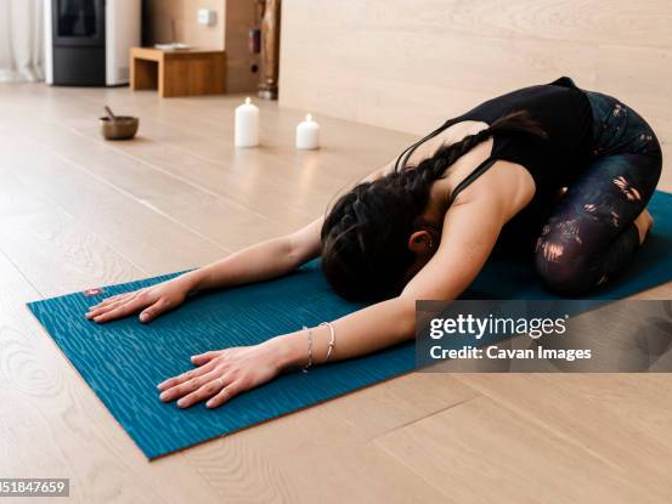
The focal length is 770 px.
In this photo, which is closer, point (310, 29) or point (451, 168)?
point (451, 168)

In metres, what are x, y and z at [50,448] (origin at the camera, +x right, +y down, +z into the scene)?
(-0.41, 0.28, 1.12)

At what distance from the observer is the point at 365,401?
50.7 inches

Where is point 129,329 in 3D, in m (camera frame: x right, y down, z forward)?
(-0.40, 0.15, 1.49)

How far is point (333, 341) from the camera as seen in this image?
4.47 feet

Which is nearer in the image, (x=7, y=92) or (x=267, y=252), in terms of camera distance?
(x=267, y=252)

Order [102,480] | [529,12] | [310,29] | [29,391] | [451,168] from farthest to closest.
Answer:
[310,29] → [529,12] → [451,168] → [29,391] → [102,480]

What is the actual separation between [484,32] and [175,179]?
5.05 feet

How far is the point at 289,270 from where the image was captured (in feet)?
5.80

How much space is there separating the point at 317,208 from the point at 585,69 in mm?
1303

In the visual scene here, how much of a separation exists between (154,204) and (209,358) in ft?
3.78

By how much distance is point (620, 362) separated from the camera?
1468mm

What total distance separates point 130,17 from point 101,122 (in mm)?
2001

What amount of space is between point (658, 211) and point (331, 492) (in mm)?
1835

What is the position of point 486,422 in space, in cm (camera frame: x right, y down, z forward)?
(24, 27, 124)

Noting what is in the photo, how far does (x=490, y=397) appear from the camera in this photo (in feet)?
4.35

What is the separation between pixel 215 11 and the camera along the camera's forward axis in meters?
4.93

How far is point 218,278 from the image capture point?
1.65 meters

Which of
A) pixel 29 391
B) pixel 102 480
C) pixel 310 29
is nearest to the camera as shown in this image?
pixel 102 480

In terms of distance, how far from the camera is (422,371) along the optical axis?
54.8 inches

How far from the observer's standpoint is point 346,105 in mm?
4168

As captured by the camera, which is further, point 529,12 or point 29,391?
point 529,12

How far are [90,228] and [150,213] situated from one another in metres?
0.21
